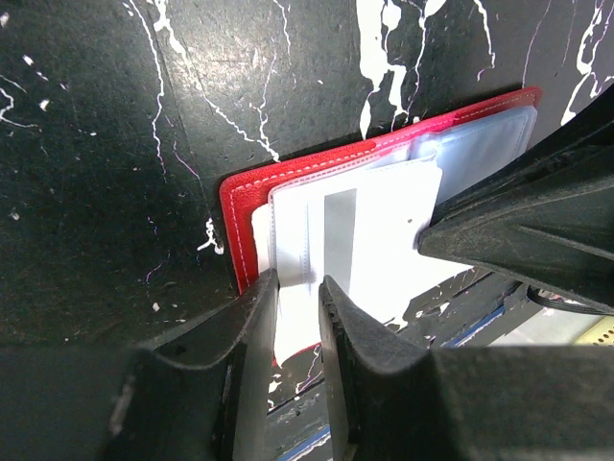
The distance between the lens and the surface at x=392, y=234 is 0.156 metres.
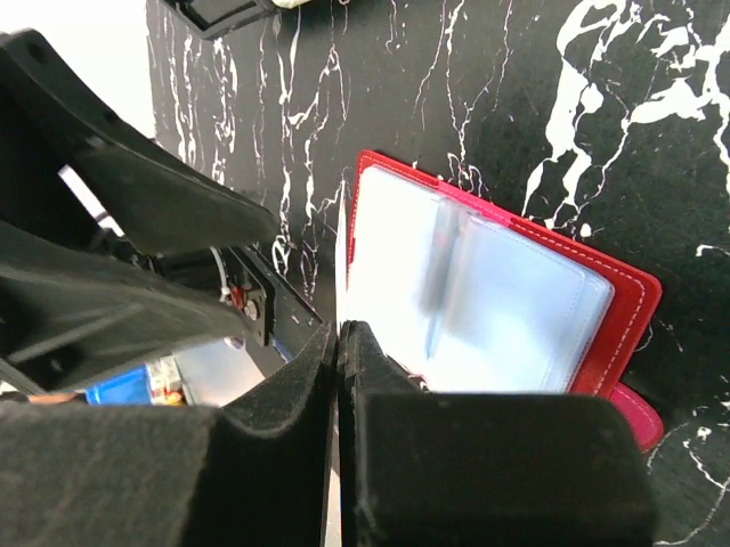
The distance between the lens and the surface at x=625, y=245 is 0.146 metres.
